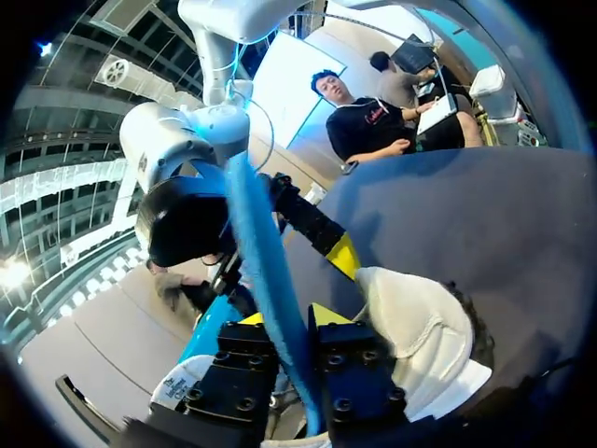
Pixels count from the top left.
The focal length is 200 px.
Between point <270, 326> and point <455, 231>, the one that comes first in depth is point <270, 326>.
The estimated depth of point <237, 367> from the camera is 0.06 m.
The camera's distance to point <159, 334> comes out to 1.38 m.
Comparing how far point <282, 160> and point <295, 117> are from the camera, the nearer is point <295, 117>.
The segment joining point <282, 160> and point <159, 334> has a length of 2.31 m.
Seen from the camera, point <177, 344> lies at a depth of 1.44 m.
